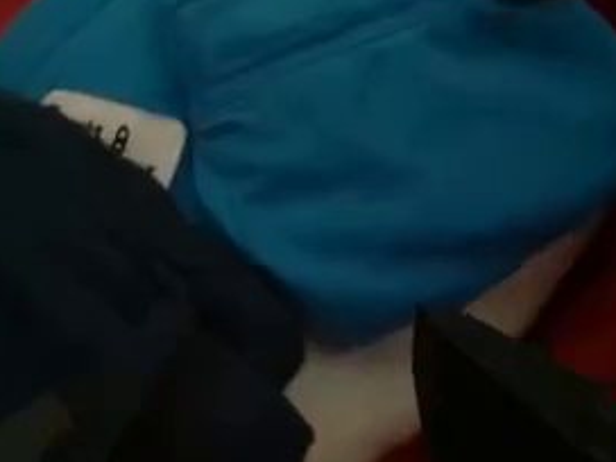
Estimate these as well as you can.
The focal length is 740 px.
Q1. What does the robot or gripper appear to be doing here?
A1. It seems to be handling or sorting pieces of cloth, possibly laundry.

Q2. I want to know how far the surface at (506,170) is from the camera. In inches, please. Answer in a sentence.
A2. The distance between the lens and the surface at (506,170) is 9.1 inches.

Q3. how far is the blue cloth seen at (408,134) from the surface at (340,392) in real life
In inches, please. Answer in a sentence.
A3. The real-world distance between the surface at (340,392) and the blue cloth seen at (408,134) is approximately 3.3 inches.

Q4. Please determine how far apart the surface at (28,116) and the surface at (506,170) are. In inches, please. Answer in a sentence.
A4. The actual distance between the surface at (28,116) and the surface at (506,170) is close to 5.9 inches.

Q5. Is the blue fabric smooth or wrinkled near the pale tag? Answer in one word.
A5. Wrinkled

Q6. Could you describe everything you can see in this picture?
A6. The view is a dim, blurry close-up of crumpled fabric. A bright blue cloth fills much of the upper part, with very dark cloth at the lower left and a pale tag with dark characters near the upper left. Red and pale areas show around the edges and beneath the blue cloth, and a dark shape sits at the lower right.

